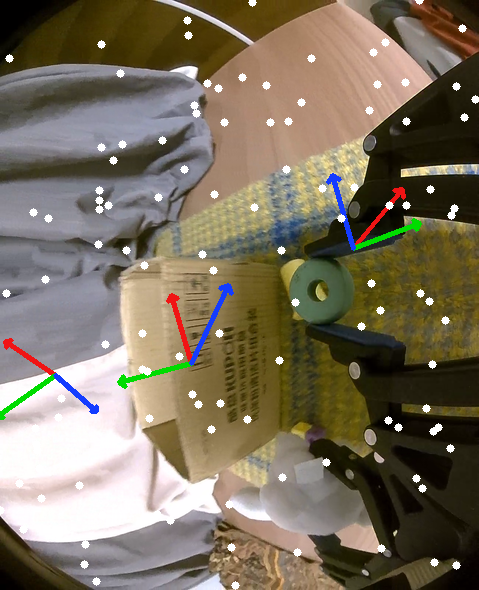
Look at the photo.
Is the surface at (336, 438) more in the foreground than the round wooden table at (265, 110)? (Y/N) Y
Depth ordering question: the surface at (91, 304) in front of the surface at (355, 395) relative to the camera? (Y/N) N
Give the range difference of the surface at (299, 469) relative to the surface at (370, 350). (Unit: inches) 1.2
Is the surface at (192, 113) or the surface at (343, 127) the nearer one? surface at (343, 127)
